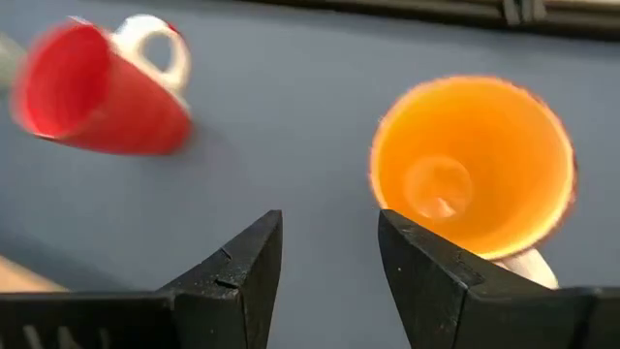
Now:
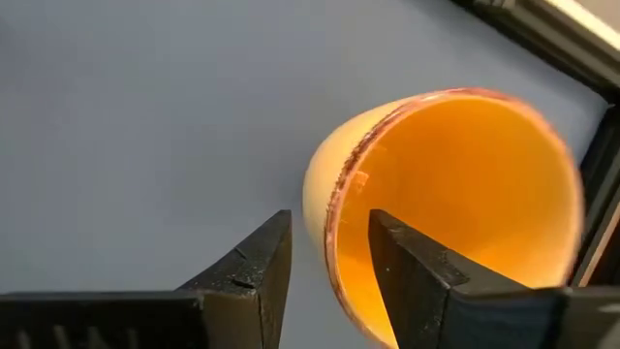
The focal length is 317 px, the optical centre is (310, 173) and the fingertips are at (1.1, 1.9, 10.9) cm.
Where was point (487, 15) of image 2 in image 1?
[528, 28]
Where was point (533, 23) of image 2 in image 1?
[584, 20]
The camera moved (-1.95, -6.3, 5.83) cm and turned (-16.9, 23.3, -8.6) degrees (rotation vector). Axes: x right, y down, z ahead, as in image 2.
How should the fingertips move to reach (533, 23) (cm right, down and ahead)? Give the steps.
Match in image 1: (584, 20)
Lens distortion: small
Corrected for the turn = (584, 20) rotated by (16.9, -23.3, 8.6) degrees = (457, -26)
Parallax in x = 457 - 533 = -76 px
Pixels from centre = 457 - 310 = 147 px
Depth = (focal length · move right - pixels from centre · move ahead) / parallax = (317 · (-1.95) - 147 · 5.83) / (-76) = (-618.15 - 857.01) / (-76) = -1475.16 / (-76) = 19.4 cm
Right of the camera ≈ 13.9 cm
Down from the camera ≈ -9.4 cm
Offset = (right, down, depth) - fingertips = (13.9, -9.4, 19.4) - (1.1, 1.9, 10.9) = (12.8, -11.3, 8.5) cm
Would closing now pinch that exact spot? no
